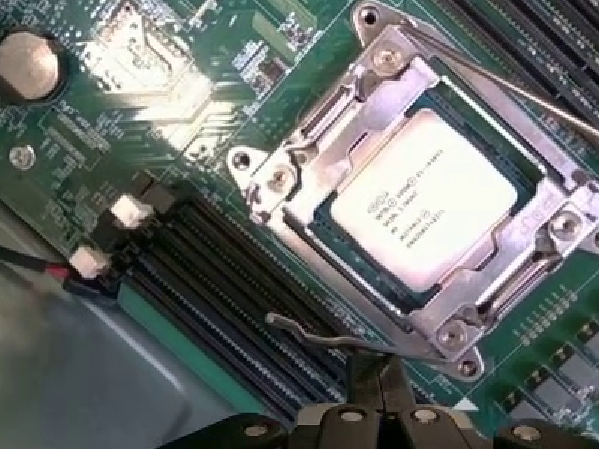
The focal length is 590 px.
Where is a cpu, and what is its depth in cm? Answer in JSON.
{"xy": [426, 198], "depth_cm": 16.6}
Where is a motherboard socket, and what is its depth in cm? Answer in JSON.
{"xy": [300, 157], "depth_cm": 17.3}
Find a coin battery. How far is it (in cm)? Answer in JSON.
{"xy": [27, 66], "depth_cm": 17.3}
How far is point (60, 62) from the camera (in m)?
0.173
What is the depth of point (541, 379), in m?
0.176
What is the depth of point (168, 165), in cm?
18.0
